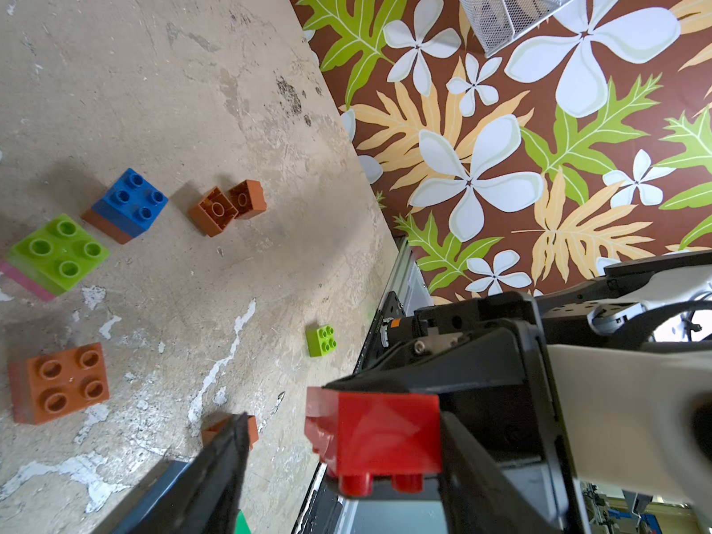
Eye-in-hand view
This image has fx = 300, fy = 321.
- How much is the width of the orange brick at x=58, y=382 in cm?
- about 3.0 cm
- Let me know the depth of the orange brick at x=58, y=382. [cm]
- about 15.8 cm
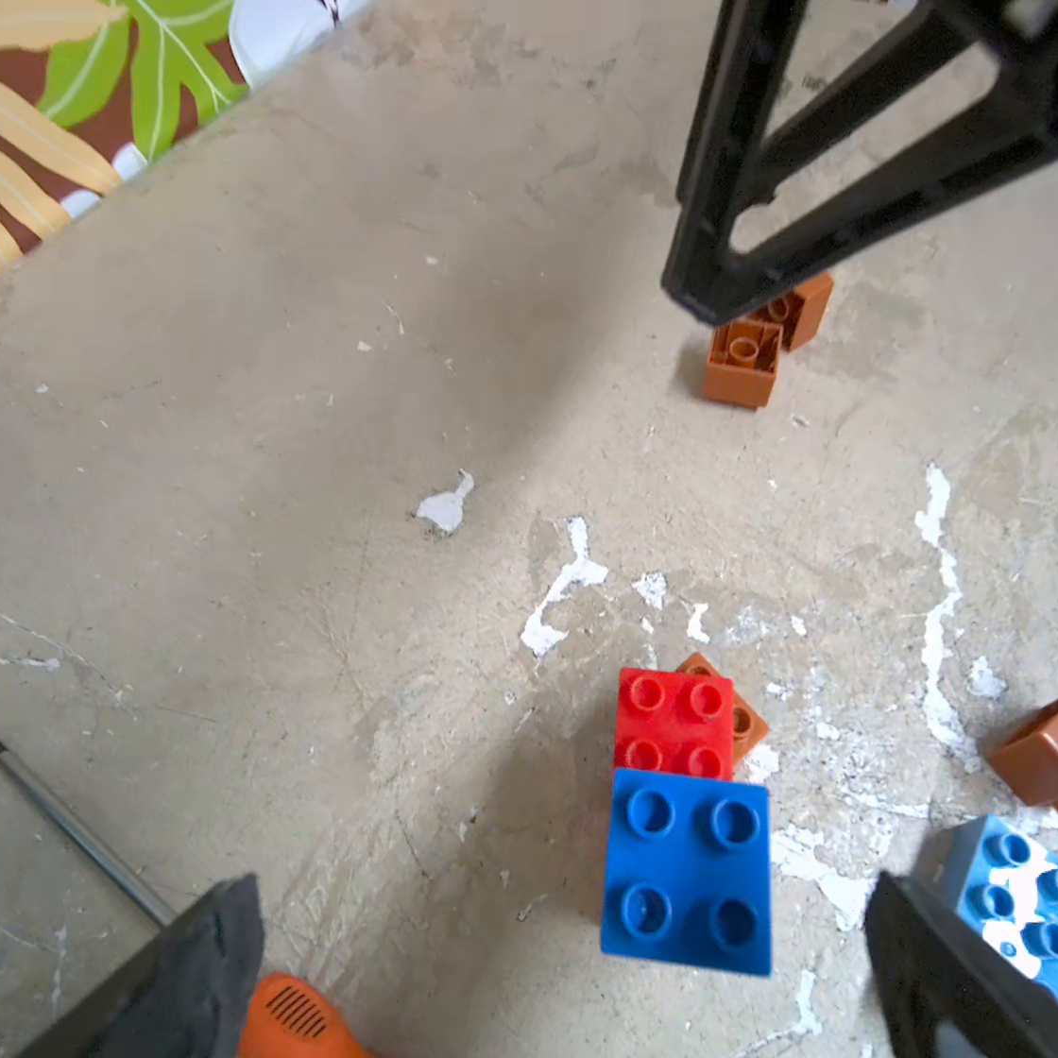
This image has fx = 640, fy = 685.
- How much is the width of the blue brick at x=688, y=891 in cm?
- about 3.0 cm
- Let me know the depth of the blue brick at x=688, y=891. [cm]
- about 11.8 cm
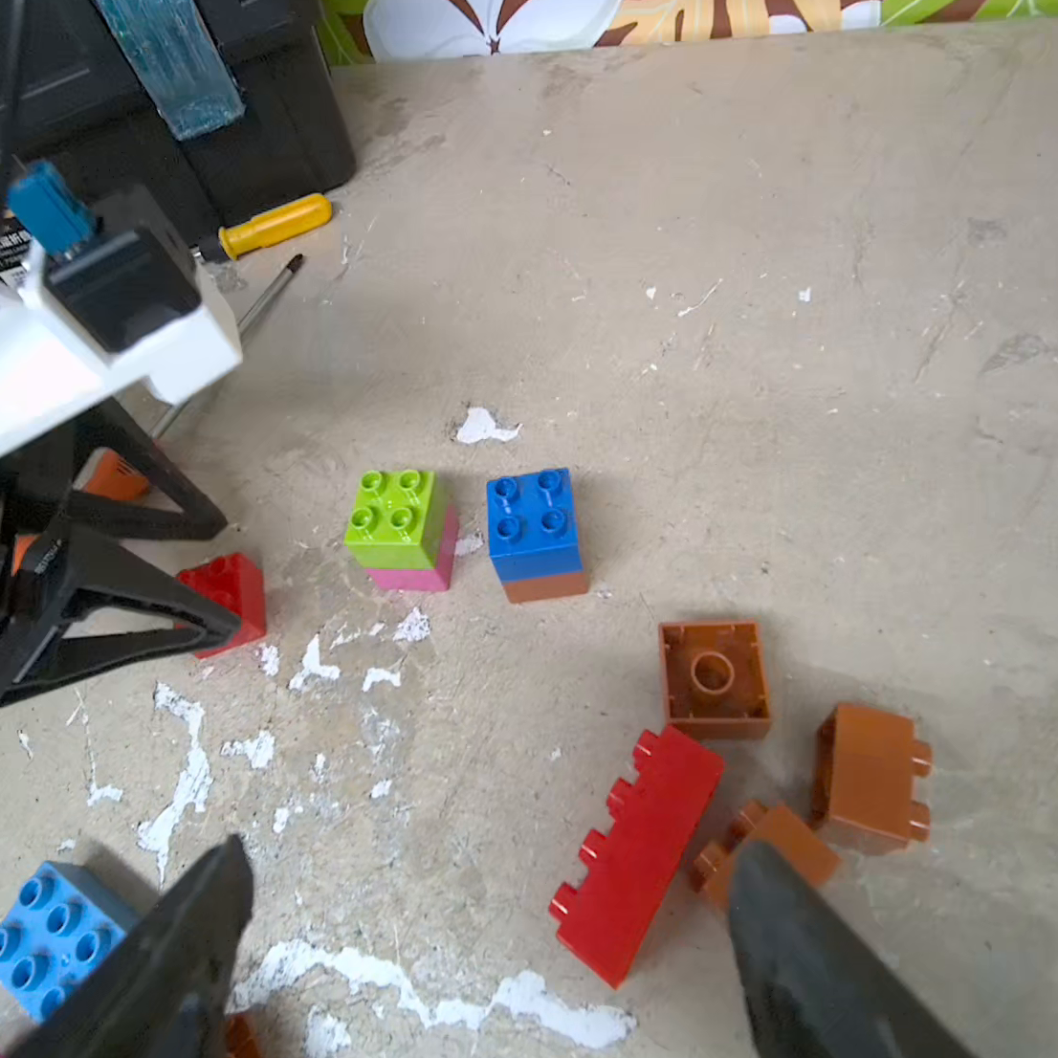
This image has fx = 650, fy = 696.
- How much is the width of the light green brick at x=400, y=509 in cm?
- about 3.5 cm
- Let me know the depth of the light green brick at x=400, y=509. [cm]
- about 24.3 cm
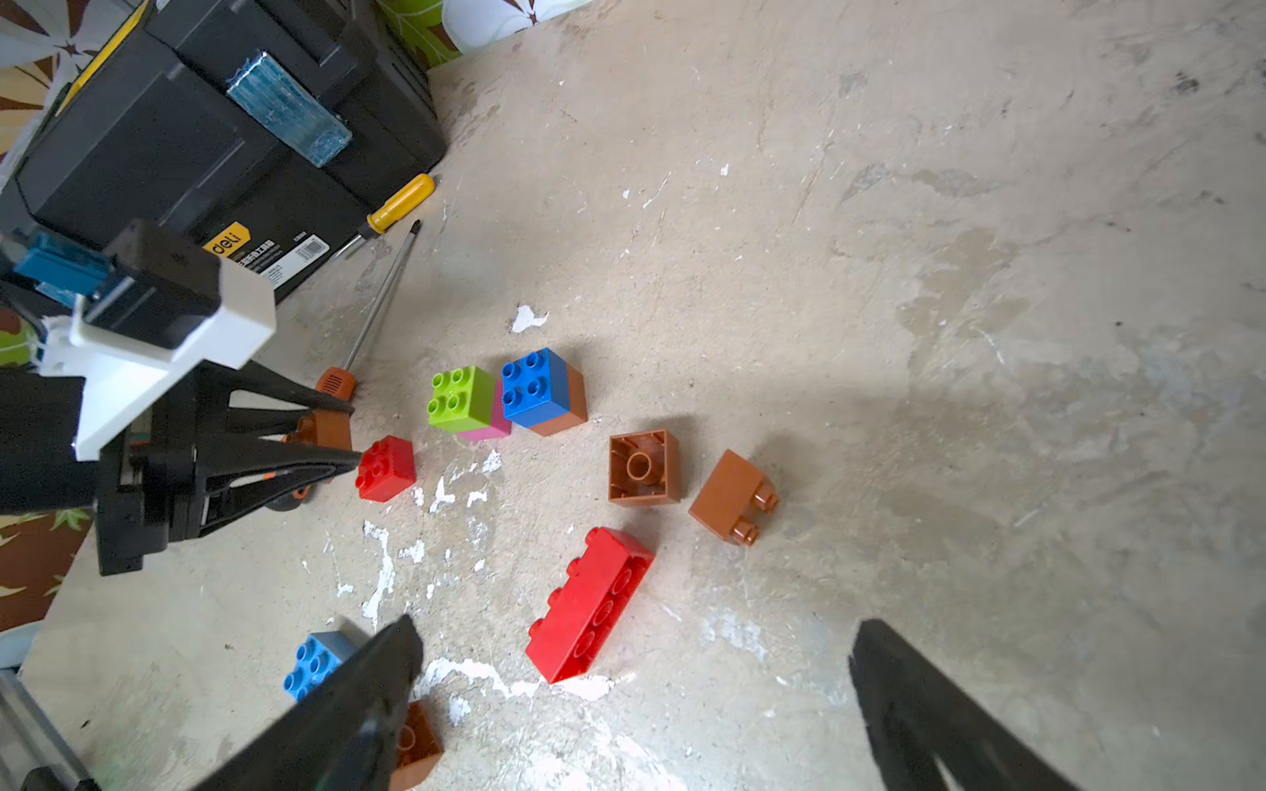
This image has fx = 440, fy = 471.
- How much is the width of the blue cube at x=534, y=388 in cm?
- about 3.6 cm
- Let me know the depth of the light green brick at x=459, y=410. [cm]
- about 26.1 cm
